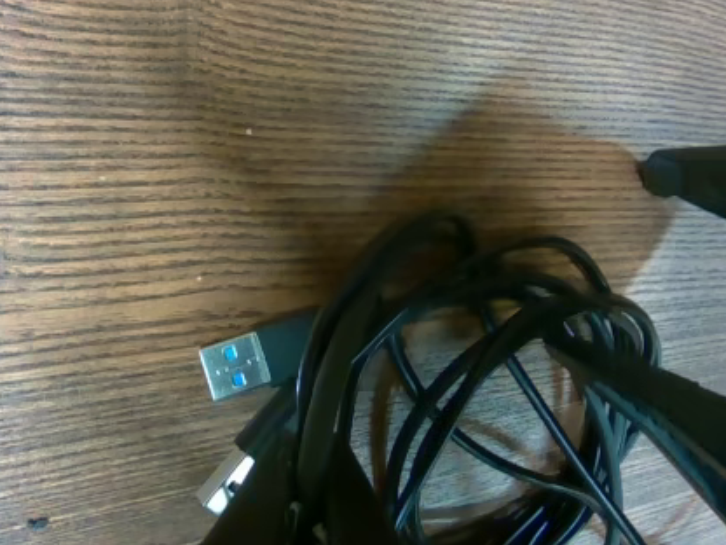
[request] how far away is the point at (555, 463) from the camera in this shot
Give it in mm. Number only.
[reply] 188
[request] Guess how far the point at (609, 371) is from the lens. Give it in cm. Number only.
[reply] 14.6
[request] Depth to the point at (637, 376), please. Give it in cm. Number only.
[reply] 14.1
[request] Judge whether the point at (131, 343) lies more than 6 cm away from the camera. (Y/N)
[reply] Y
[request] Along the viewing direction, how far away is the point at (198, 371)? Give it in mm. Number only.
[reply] 124
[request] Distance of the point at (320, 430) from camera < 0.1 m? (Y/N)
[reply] Y
